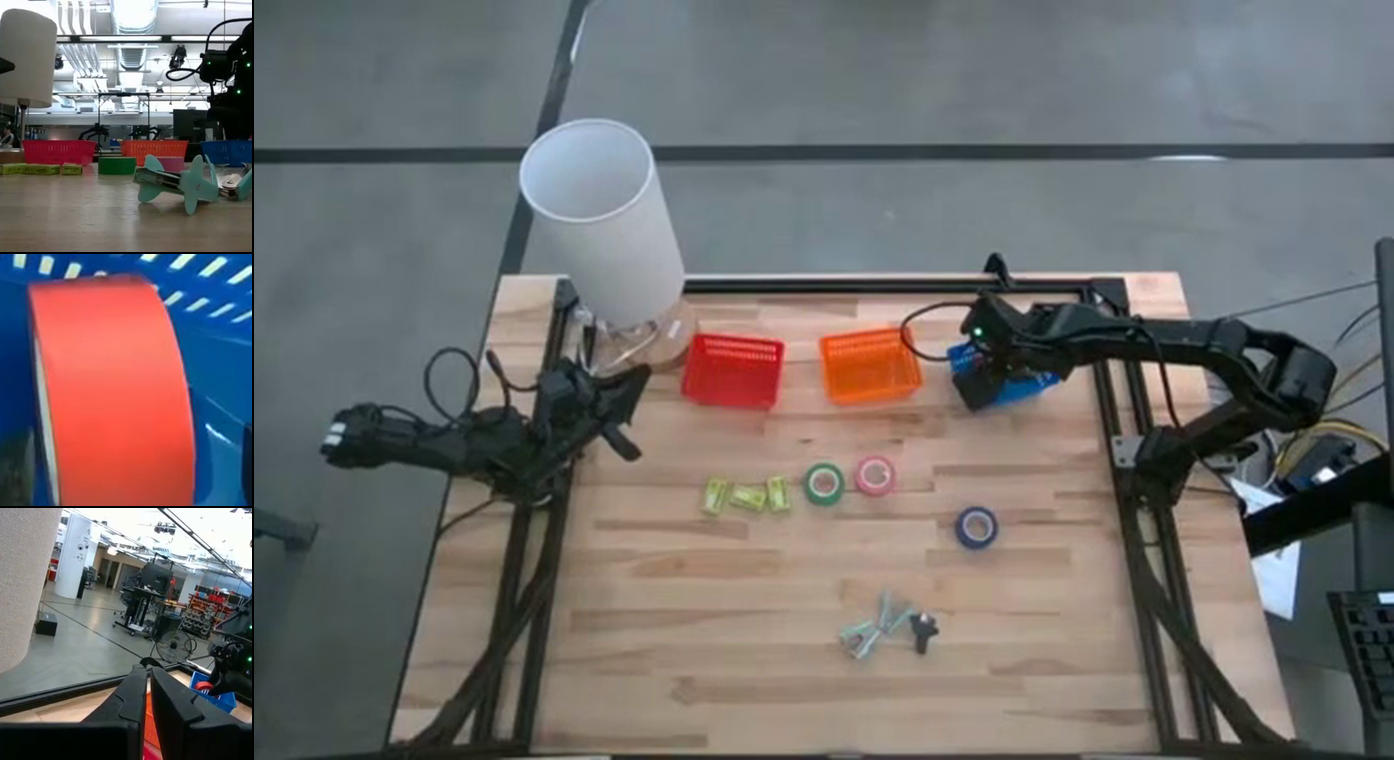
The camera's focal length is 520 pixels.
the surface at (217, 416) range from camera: 0.165 m
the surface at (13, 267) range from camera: 0.138 m
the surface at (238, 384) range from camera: 0.166 m
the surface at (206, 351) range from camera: 0.163 m
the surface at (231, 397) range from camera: 0.165 m
